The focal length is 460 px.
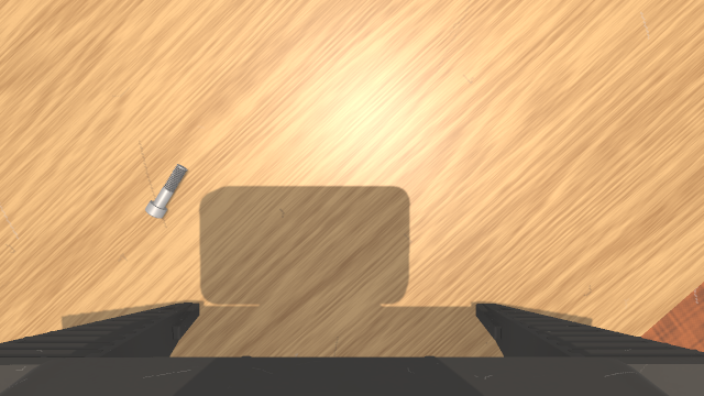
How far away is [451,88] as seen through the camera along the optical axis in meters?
0.156

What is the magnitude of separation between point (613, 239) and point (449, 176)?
6.2 cm

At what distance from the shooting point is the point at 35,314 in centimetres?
16.1

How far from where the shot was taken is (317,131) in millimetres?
157

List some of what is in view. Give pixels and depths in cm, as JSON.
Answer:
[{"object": "bolt", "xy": [165, 193], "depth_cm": 15.3}]

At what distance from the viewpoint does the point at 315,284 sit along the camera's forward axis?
0.161 meters

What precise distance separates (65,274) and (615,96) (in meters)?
0.200

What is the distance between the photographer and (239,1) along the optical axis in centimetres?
15.4

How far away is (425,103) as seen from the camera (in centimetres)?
15.6

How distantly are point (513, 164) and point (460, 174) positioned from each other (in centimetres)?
1.9

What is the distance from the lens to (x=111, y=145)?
15.7 centimetres

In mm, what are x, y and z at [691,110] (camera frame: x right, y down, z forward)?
(117, -30, 157)

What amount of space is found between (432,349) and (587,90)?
10.4 centimetres

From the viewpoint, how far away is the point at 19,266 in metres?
0.160

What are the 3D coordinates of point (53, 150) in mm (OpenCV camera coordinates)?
(-102, -16, 157)
